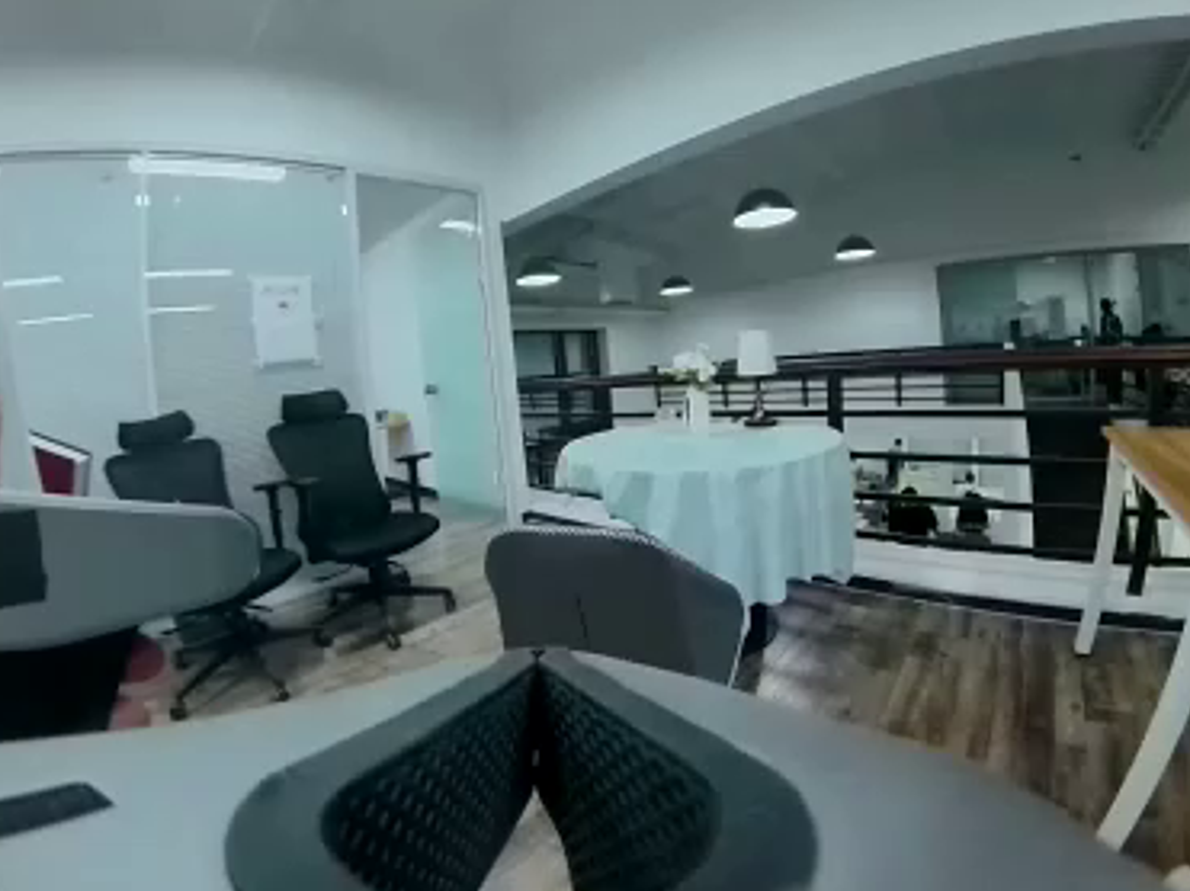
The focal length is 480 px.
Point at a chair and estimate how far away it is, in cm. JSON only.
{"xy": [614, 597], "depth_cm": 67.7}
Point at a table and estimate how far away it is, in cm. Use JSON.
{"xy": [726, 485], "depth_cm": 122.5}
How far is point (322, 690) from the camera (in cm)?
152.6
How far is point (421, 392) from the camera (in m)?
3.83
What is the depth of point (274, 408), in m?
2.23
